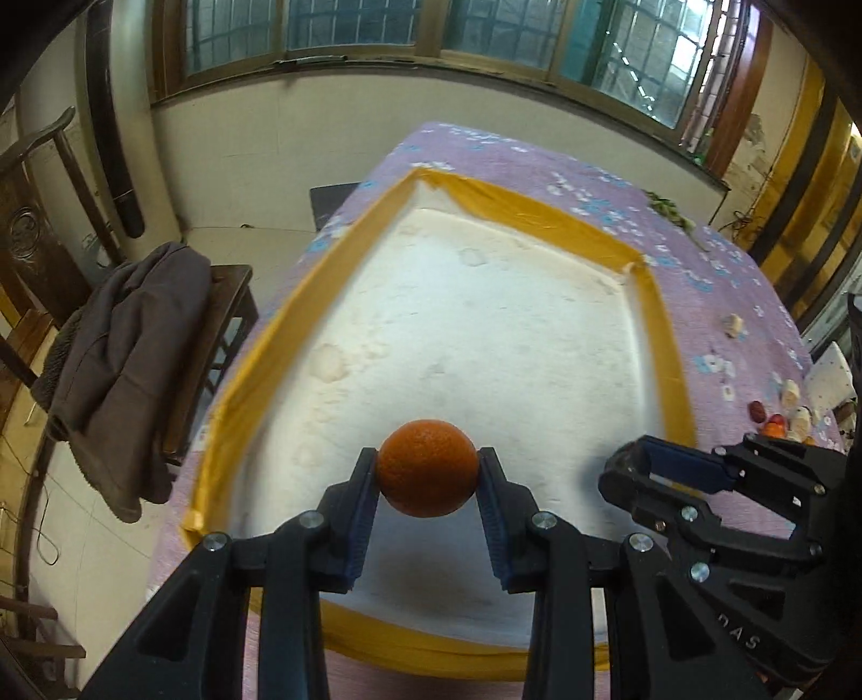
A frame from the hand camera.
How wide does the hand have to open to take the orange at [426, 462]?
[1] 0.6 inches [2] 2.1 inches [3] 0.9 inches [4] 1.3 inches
4
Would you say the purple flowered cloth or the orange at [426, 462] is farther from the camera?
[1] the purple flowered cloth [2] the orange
1
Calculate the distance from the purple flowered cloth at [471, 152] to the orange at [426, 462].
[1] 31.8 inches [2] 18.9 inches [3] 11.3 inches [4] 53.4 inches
2
